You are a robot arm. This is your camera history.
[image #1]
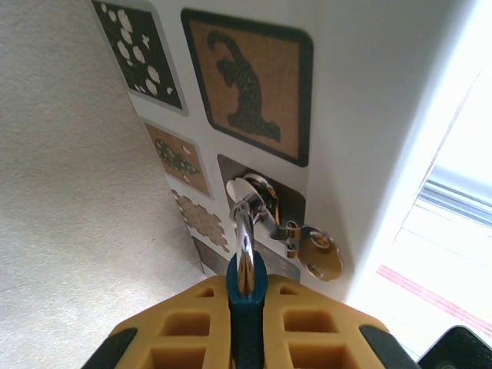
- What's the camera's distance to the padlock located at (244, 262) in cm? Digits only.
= 7.0
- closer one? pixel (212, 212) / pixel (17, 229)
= pixel (17, 229)
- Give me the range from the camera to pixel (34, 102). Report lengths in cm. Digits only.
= 7.6
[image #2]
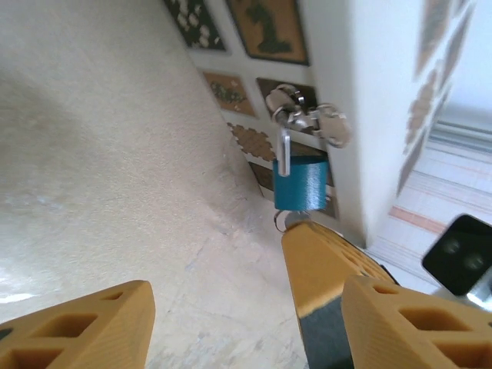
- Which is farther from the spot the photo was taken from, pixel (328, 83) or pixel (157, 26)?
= pixel (157, 26)
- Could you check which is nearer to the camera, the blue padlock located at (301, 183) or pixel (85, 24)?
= pixel (85, 24)
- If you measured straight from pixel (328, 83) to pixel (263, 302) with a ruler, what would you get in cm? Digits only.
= 26.7
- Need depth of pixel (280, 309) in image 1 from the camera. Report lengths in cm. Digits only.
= 7.0
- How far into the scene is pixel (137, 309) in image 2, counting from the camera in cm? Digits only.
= 8.2
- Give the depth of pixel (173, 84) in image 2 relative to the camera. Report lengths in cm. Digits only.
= 13.8
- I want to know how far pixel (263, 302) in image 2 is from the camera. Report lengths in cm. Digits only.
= 31.2
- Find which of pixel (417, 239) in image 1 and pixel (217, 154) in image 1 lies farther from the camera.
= pixel (417, 239) in image 1
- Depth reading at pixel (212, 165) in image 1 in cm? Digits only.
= 8.6
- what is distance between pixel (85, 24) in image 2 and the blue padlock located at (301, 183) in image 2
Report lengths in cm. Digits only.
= 10.4
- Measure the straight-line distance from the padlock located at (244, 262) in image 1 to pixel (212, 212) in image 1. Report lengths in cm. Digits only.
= 4.4
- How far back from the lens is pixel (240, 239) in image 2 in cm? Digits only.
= 23.3
